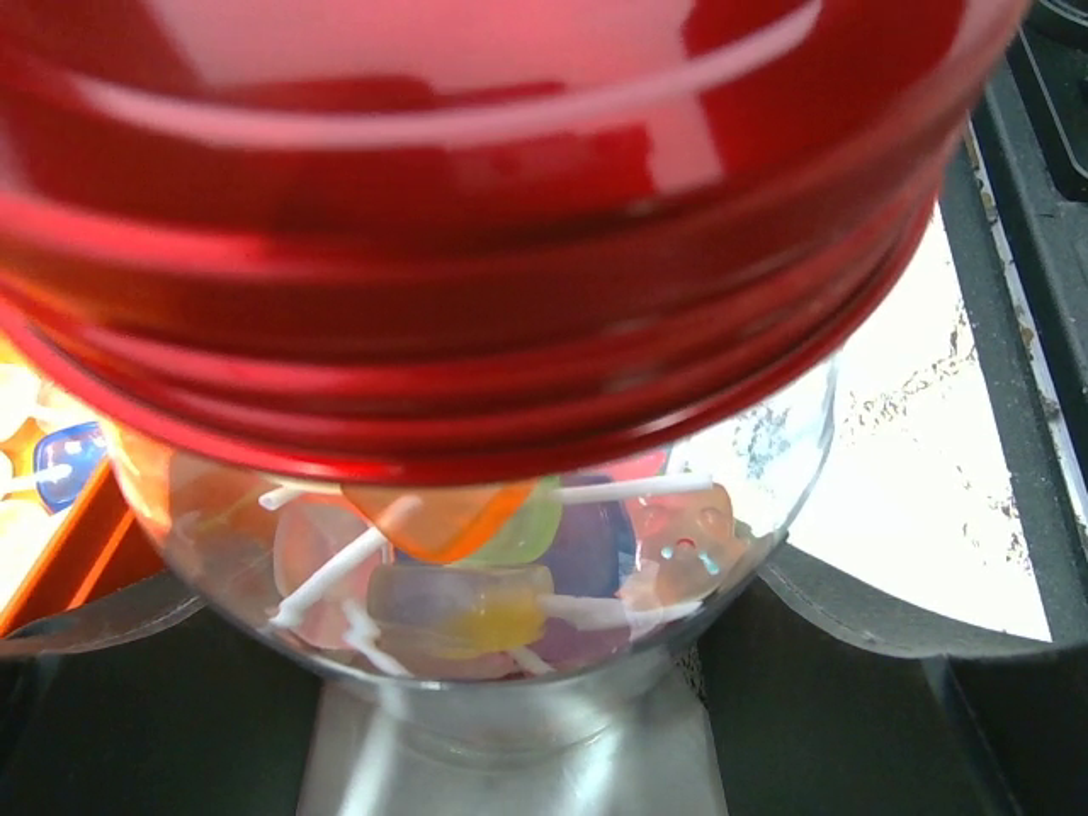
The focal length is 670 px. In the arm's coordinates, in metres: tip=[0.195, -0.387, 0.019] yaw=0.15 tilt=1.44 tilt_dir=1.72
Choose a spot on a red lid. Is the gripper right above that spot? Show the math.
Red lid: pixel (284, 276)
Where the gripper would land: (520, 505)
Error right in the picture ≈ -0.008 m
Error up in the picture ≈ -0.034 m (measured parallel to the ground, though from here the point appears above the landing spot)
Picture right, in the arm's axes = (cos(yaw), sin(yaw)) = (cos(0.15), sin(0.15)) = (0.989, 0.149)
Picture up, in the arm's axes = (-sin(yaw), cos(yaw)) = (-0.149, 0.989)
Move = error right × picture right + error up × picture up = -0.008 × (0.989, 0.149) + (-0.034) × (-0.149, 0.989) = (-0.003, -0.035) m
New position = tip + move = (0.195, -0.387) + (-0.003, -0.035) = (0.192, -0.422) m
Distance to move = √((-0.003)² + (-0.035)²) = 0.035 m
Lined up (within 0.02 m)? 0.035 ≥ 0.02, so no
